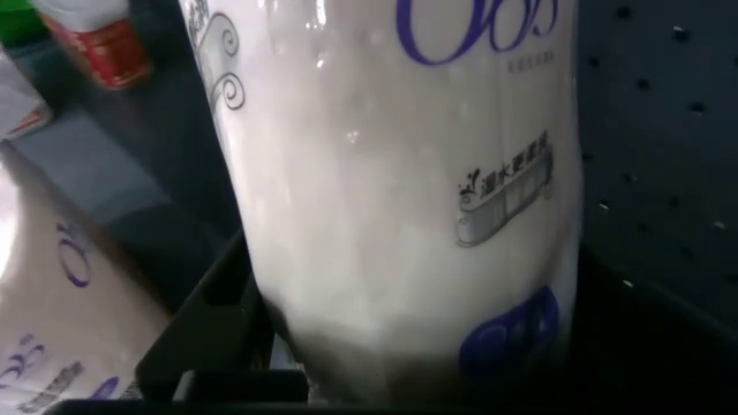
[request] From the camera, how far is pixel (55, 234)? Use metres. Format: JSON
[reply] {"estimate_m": 0.148}
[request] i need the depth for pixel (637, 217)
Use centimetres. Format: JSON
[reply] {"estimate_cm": 24.1}
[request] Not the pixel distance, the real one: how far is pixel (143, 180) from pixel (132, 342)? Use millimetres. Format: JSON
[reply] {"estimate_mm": 205}
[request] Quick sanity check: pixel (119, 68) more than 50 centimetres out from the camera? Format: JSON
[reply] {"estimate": false}
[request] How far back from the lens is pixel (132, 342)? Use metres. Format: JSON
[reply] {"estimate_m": 0.176}
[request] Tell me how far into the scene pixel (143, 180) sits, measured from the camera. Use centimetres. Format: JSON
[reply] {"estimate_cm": 33.8}
